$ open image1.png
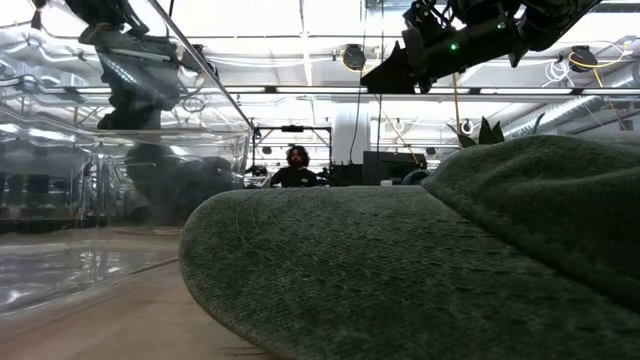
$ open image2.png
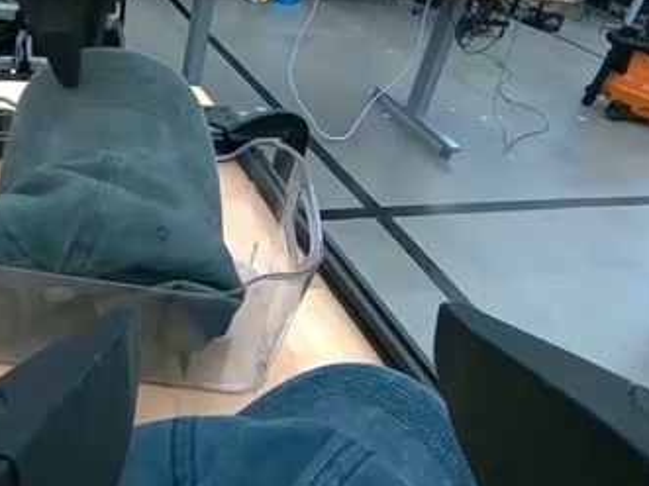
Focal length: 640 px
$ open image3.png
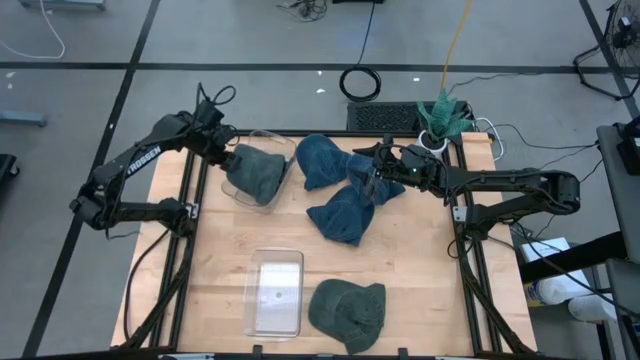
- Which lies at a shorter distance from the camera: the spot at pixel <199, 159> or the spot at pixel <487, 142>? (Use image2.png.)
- The spot at pixel <199, 159>.
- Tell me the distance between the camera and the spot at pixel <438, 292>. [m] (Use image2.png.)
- 2.09 metres.
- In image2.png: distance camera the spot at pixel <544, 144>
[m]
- 3.40 metres.
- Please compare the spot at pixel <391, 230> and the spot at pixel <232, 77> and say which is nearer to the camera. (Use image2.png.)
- The spot at pixel <391, 230>.
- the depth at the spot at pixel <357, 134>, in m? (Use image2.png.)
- 2.97 metres.
